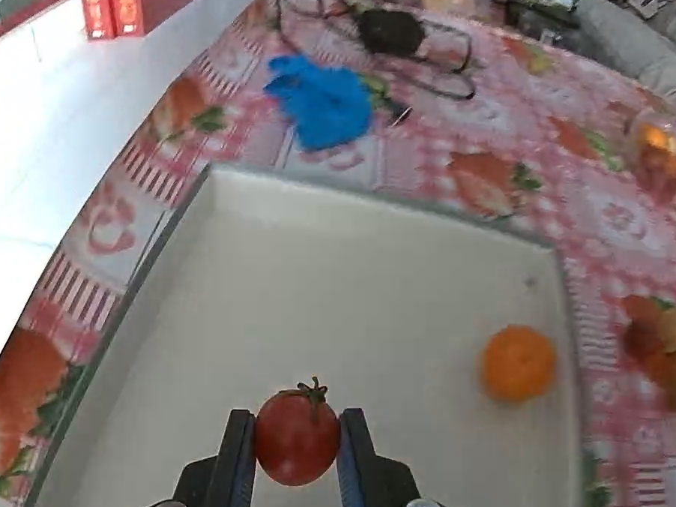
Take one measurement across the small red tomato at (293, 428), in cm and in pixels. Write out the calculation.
Actual size ~ 2.5 cm
Opposite edges: (279, 390), (313, 482)
Size in the image = sqrt((313 - 279)**2 + (482 - 390)**2) = 98 px
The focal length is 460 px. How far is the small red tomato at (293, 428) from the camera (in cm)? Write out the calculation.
Distance = focal length * actual size / size in the image = 460 * 2.5 / 98 = 11.7 cm
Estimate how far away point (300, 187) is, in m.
0.251
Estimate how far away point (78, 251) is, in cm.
22.0
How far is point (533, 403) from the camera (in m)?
0.205
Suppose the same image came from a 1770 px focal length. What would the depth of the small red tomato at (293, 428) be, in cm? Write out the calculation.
Distance = focal length * actual size / size in the image = 1770 * 2.5 / 98 = 45.2 cm
